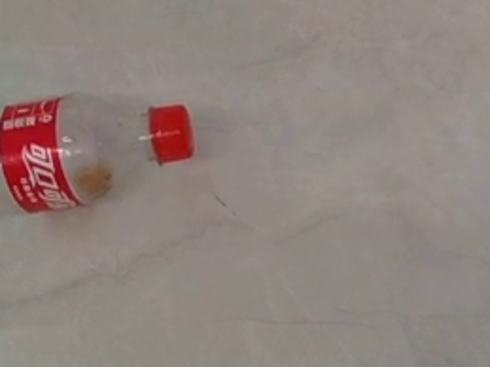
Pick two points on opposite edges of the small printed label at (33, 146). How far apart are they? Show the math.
True size ≈ 5.7 cm
Opposite edges: (24, 102), (46, 210)
Size in the image = sqrt((46 - 24)^2 + (210 - 102)^2) = 110 px
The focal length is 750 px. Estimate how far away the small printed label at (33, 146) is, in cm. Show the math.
Depth = focal length * true size / size in the image = 750 * 5.7 / 110 = 38.9 cm
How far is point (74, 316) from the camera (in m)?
0.377
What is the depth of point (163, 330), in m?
0.364
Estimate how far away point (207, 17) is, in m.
0.507
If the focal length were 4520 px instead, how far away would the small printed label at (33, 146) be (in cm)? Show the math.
Depth = focal length * true size / size in the image = 4520 * 5.7 / 110 = 234.2 cm
